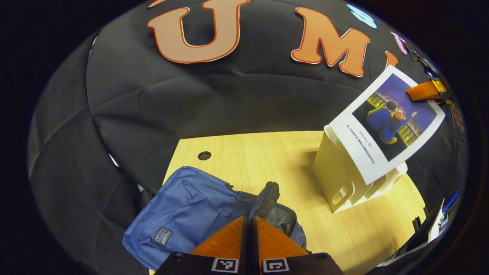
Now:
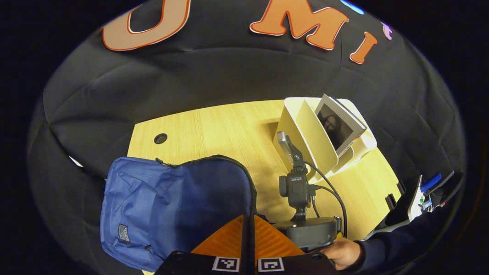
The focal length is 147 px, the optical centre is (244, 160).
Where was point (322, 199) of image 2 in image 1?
[355, 222]
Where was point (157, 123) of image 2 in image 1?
[202, 142]
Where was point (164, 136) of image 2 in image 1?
[208, 154]
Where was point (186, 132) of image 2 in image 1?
[229, 153]
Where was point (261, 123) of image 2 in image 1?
[300, 152]
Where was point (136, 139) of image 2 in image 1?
[180, 153]
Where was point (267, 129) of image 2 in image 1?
[306, 157]
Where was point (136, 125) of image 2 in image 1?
[180, 140]
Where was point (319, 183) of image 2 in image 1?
[353, 207]
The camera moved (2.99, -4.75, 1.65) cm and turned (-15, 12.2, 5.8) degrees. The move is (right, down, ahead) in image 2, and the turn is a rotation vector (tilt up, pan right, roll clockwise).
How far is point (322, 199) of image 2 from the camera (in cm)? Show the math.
Same point in image 1: (355, 222)
Lens distortion: too large to triangulate
Depth by eye ≈ 40.6 cm
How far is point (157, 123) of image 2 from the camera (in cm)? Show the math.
Same point in image 1: (202, 142)
Lens distortion: too large to triangulate
Depth by eye ≈ 53.1 cm
